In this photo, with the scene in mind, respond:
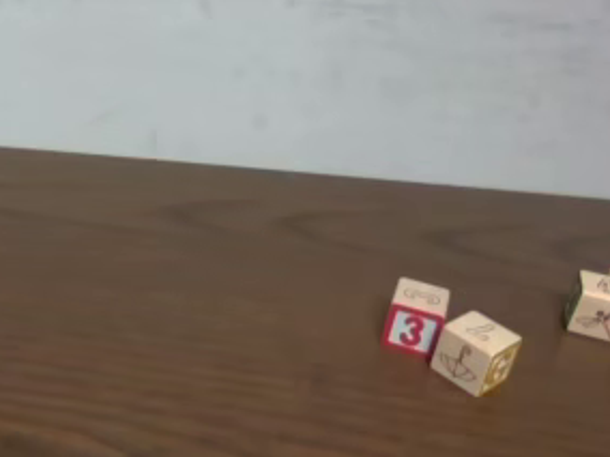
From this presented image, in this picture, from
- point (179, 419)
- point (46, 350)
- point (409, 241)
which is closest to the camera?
point (179, 419)

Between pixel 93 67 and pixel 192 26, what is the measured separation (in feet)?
0.282

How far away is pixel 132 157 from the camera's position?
0.591 metres

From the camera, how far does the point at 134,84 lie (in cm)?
56.1

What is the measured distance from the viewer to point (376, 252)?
0.512 meters

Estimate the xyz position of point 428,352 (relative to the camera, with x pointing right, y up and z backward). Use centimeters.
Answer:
(6.7, -7.1, -41.1)

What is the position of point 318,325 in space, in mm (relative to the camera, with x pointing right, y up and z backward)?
(7, -58, -422)

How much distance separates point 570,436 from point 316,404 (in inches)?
4.98

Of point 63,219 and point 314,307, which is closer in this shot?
point 314,307

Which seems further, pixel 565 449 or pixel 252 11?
pixel 252 11

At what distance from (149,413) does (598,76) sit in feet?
1.485

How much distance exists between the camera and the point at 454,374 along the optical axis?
39.4 cm

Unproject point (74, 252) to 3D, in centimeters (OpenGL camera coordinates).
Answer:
(-15.3, -1.5, -44.6)

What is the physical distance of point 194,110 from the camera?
57.8cm

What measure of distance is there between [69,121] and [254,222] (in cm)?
18.7

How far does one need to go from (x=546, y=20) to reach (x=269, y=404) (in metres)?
0.385

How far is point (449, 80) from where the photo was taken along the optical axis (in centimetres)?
59.1

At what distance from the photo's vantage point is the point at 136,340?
0.378m

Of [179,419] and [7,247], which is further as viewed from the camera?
[7,247]

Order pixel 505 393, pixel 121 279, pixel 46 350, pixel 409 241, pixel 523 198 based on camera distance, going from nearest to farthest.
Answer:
pixel 46 350 < pixel 505 393 < pixel 121 279 < pixel 409 241 < pixel 523 198

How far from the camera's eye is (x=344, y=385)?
0.378 meters

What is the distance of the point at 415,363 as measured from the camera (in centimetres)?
40.5

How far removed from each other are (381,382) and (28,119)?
0.370 m
